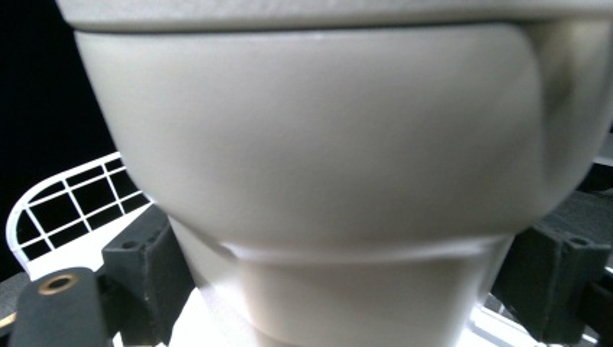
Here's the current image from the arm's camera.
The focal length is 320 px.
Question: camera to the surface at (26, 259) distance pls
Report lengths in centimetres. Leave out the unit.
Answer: 22

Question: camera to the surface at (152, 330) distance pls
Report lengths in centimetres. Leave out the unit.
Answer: 7

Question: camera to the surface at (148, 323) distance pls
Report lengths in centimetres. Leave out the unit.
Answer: 7

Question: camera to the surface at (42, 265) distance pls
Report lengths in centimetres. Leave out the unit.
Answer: 22

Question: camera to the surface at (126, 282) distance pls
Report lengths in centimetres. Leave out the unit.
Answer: 7

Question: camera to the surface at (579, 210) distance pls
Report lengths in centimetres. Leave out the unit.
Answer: 151

